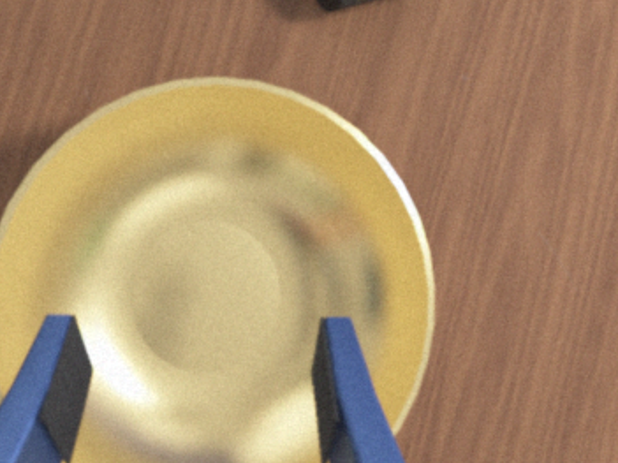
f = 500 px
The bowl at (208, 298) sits 244 mm from the camera.
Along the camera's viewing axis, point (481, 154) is 317 mm out.
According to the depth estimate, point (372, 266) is 254 mm from the camera.
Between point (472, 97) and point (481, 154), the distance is 34 mm.
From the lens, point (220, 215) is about 247 mm away.
